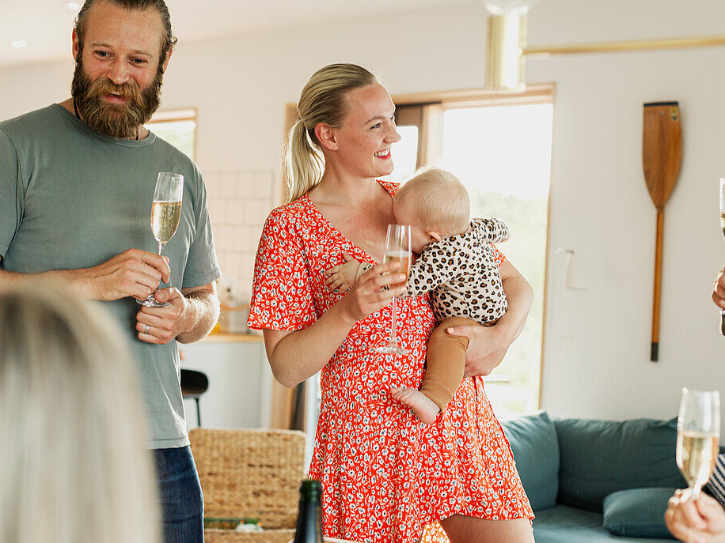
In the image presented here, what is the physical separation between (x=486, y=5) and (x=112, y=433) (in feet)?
2.32

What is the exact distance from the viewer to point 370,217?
1852 millimetres

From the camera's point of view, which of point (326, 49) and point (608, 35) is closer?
point (608, 35)

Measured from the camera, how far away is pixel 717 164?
417 centimetres

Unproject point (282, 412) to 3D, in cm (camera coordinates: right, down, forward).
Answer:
(-53, 94, 557)

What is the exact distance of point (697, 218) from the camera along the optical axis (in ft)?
13.8

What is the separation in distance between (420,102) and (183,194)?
353cm

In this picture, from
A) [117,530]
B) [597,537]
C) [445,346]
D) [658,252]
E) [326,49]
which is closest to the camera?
[117,530]

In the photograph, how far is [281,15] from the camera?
551 cm

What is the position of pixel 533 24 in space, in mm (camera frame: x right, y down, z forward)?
(974, -1407, 4717)

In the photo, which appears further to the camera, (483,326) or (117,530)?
(483,326)

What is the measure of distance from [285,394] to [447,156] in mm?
1886

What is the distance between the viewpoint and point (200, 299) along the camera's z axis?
74.7 inches

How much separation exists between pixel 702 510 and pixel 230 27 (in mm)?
5412

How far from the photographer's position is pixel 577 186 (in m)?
4.57

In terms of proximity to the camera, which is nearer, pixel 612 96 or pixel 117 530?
pixel 117 530

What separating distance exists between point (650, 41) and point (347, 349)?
894mm

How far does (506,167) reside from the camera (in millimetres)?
4997

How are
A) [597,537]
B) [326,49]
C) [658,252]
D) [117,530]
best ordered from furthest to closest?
[326,49]
[658,252]
[597,537]
[117,530]

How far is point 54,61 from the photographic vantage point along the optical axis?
22.7ft

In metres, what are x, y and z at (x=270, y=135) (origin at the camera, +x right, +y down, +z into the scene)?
(-0.64, -0.95, 5.83)

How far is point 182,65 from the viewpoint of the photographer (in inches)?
247

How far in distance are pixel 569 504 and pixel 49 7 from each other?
446 cm
